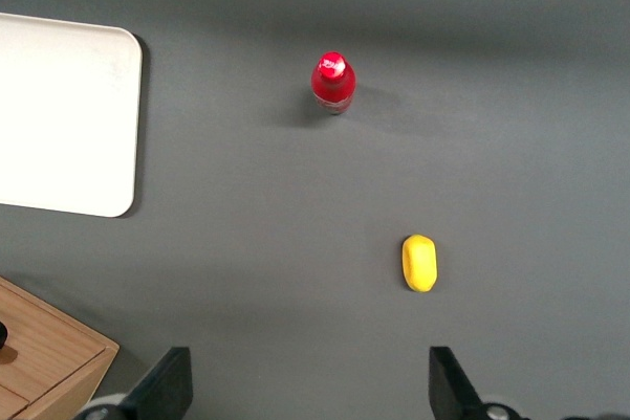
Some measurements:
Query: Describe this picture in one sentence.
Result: A small red bottle-shaped object and a yellow rounded object sit on a plain grey surface, with a white tray-like panel at the upper left, part of a wooden box or cabinet at the lower left, and two dark gripper fingers at the bottom edge.
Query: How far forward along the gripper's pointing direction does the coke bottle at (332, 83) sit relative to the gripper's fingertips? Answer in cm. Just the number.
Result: 27.2
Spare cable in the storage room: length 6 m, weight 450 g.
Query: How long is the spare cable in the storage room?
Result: 6 m
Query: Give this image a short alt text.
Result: Robot gripper above a grey tabletop with scattered objects
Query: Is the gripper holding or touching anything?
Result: No, the gripper is open and isn't holding anything.
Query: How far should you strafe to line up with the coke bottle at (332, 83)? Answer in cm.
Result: 1.0 right
